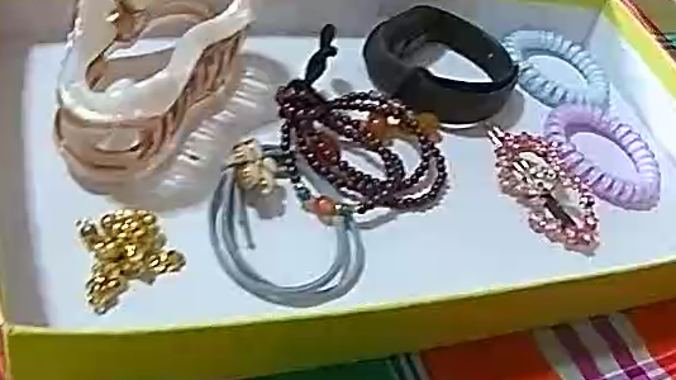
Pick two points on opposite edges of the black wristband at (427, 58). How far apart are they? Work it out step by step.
Real span ~ 5.7 cm
Endpoints: (373, 31), (508, 99)
Span in pixels = sqrt((508 - 373)**2 + (99 - 31)**2) = 151 px
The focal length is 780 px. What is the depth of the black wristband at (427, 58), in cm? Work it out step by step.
Depth = focal length * real span / span in pixels = 780 * 5.7 / 151 = 29.4 cm
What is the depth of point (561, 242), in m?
0.263
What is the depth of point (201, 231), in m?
0.225
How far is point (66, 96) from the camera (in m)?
0.205
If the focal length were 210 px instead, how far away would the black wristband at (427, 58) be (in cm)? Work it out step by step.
Depth = focal length * real span / span in pixels = 210 * 5.7 / 151 = 7.9 cm
